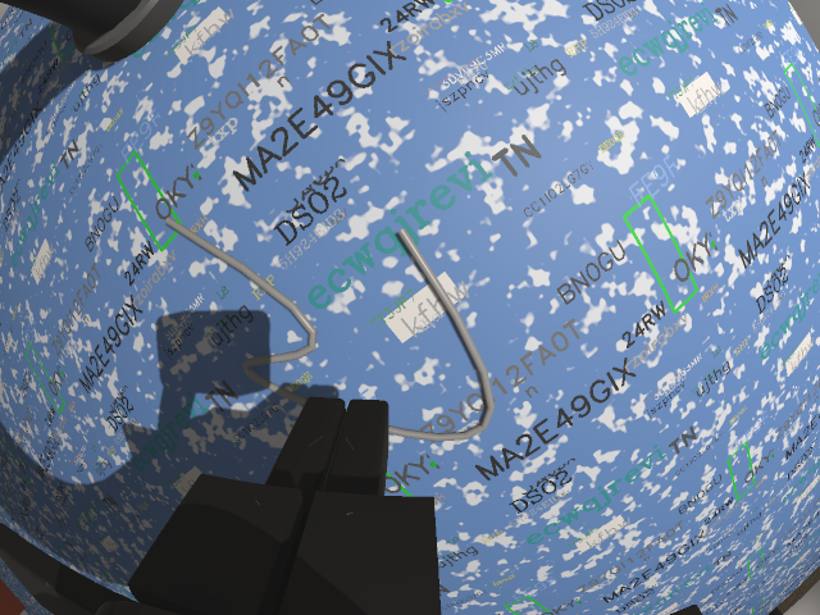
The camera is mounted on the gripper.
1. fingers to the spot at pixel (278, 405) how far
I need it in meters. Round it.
0.08
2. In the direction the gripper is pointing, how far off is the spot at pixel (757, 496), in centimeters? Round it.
3
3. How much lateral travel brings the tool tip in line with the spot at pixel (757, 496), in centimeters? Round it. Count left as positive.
-29
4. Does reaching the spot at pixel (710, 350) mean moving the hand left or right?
right
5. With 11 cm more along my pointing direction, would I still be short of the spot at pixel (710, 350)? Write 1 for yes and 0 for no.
0
